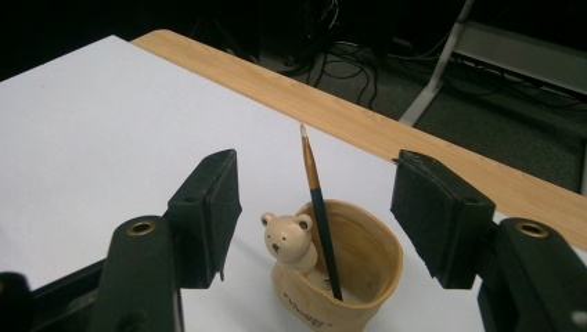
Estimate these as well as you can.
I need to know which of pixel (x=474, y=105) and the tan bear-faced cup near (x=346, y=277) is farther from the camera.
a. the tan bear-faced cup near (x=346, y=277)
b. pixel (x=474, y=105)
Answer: b. pixel (x=474, y=105)
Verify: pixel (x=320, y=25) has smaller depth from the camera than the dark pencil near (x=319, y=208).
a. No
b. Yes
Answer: a. No
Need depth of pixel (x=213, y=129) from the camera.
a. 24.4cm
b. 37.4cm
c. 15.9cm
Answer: b. 37.4cm
